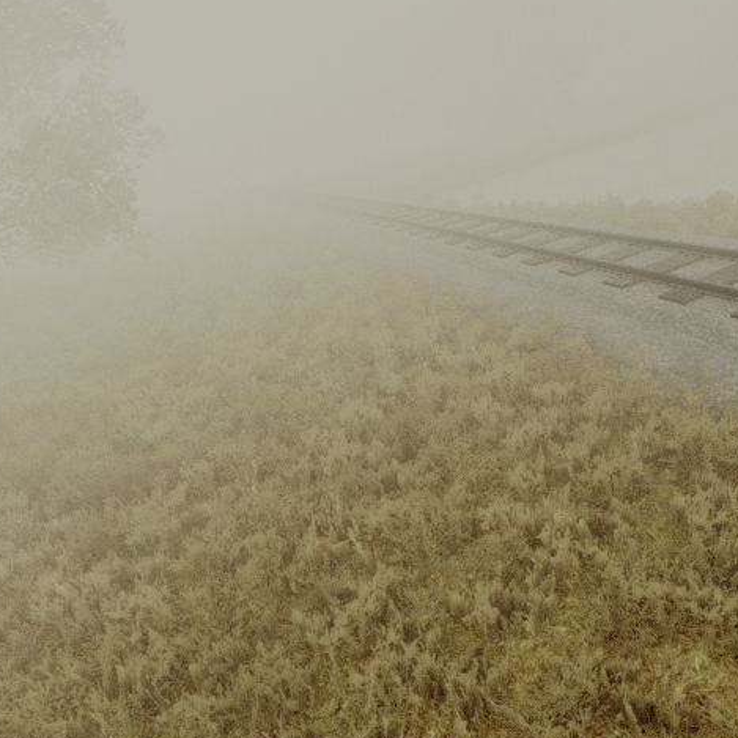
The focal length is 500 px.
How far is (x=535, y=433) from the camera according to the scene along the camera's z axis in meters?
5.82

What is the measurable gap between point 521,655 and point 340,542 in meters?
1.96

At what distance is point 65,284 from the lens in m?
21.1

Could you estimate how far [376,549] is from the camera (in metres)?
5.39

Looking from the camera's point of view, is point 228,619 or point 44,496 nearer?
point 228,619

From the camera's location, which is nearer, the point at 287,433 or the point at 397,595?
the point at 397,595

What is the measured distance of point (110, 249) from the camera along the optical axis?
3076cm

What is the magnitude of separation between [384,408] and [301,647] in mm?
3775

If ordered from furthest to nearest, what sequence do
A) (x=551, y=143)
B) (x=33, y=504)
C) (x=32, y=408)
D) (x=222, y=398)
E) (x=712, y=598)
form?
(x=551, y=143), (x=32, y=408), (x=222, y=398), (x=33, y=504), (x=712, y=598)

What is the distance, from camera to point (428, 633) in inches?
159

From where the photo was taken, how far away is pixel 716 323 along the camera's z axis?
6.68 meters

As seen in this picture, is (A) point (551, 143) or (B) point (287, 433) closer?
(B) point (287, 433)

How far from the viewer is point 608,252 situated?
1019 centimetres

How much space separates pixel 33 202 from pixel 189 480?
52.2 ft

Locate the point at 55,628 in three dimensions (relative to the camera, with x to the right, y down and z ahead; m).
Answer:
(-3.14, 2.62, 5.40)

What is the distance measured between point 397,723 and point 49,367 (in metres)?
12.5

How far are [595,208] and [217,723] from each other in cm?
1511

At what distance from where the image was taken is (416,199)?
2734cm

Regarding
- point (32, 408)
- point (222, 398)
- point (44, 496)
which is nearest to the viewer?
point (44, 496)

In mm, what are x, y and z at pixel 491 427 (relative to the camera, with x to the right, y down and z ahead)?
(1633, 761, 6552)

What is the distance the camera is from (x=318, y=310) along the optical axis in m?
12.4

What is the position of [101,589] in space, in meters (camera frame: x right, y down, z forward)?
(-2.76, 2.29, 5.52)
